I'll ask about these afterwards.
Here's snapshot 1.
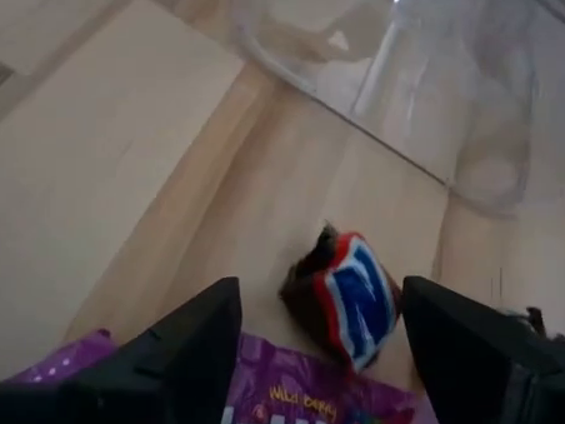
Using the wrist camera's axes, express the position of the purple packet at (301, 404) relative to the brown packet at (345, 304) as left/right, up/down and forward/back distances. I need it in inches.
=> left 0.4 inches, down 1.0 inches, back 0.1 inches
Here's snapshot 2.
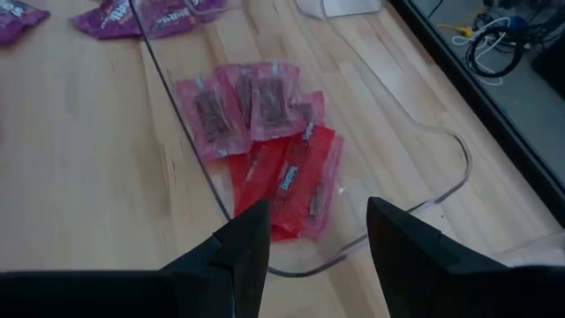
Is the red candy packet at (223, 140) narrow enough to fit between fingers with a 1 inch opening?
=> no
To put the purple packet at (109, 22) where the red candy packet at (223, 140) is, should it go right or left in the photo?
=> right
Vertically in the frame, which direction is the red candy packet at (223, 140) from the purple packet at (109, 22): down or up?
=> down
